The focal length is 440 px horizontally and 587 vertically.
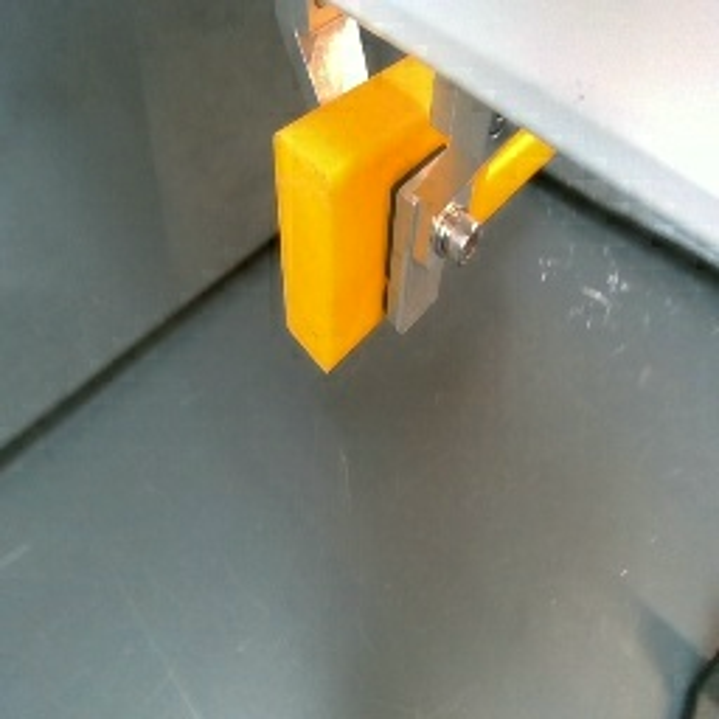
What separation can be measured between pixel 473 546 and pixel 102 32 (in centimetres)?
20.7

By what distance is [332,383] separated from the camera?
18.5 centimetres

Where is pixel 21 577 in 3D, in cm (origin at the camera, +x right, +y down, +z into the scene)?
(-11.0, 5.4, 14.5)

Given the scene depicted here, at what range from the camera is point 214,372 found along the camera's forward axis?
0.19 m

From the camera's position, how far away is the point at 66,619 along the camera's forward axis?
13.9 centimetres

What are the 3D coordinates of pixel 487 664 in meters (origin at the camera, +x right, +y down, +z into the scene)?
(0.042, 0.070, 0.134)

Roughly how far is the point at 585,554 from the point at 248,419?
0.13 m

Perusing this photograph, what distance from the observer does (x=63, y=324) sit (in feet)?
0.56

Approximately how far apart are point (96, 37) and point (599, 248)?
245mm

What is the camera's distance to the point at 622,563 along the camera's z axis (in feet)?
0.49

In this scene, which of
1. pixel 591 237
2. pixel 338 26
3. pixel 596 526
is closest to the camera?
pixel 338 26

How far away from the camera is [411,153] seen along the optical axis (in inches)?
4.62

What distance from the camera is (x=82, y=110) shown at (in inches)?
6.78

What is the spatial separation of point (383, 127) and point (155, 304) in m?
0.12

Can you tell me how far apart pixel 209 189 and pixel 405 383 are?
4.36 inches

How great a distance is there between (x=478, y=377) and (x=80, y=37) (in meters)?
0.19

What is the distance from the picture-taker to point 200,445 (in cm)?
17.0

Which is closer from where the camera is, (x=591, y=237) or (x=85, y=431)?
(x=85, y=431)

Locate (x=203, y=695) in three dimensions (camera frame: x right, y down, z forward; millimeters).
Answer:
(-44, 74, 130)

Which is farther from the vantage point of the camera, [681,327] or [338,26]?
[681,327]

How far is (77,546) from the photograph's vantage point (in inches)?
5.92

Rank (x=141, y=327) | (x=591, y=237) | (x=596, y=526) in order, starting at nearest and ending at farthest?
1. (x=596, y=526)
2. (x=141, y=327)
3. (x=591, y=237)

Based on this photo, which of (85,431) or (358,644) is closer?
(358,644)
